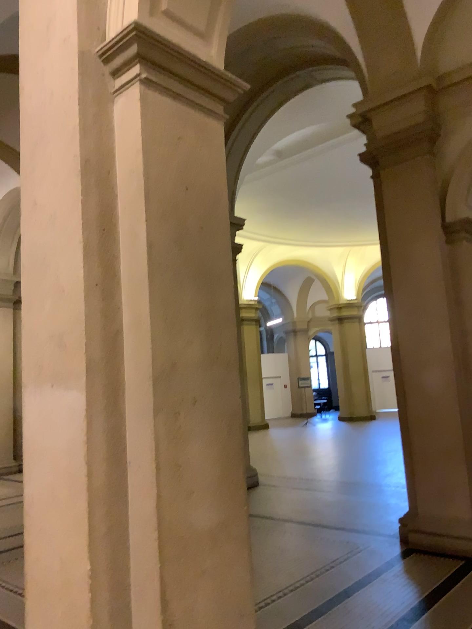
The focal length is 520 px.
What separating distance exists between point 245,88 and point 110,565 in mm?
2296

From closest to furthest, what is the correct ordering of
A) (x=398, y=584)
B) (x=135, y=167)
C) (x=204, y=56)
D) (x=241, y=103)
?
1. (x=135, y=167)
2. (x=204, y=56)
3. (x=241, y=103)
4. (x=398, y=584)

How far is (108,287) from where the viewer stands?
2.17m

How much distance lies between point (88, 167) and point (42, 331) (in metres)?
0.75

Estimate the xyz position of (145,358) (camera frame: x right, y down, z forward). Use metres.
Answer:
(-0.37, 0.21, 2.17)

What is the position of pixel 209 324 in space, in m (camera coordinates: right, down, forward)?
(-0.12, 0.08, 2.36)

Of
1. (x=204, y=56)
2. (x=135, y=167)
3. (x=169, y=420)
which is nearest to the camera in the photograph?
(x=169, y=420)

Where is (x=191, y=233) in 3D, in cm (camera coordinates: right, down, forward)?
(-20, -34, 237)

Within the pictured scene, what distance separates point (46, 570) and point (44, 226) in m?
1.48

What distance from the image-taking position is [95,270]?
2.17m

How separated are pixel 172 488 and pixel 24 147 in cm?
168

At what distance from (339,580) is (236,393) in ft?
8.92

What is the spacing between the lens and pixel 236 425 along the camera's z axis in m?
2.39

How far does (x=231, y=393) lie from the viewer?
2.38m

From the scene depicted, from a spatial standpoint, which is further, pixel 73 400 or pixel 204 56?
pixel 204 56

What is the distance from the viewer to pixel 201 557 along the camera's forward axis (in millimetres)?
2131

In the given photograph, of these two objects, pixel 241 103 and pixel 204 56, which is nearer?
pixel 204 56

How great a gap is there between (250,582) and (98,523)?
2.58ft

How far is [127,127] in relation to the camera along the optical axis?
228 cm

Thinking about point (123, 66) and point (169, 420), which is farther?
point (123, 66)

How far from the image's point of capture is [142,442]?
84.5 inches

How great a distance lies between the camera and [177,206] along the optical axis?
231 centimetres

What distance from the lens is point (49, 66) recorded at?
96.4 inches
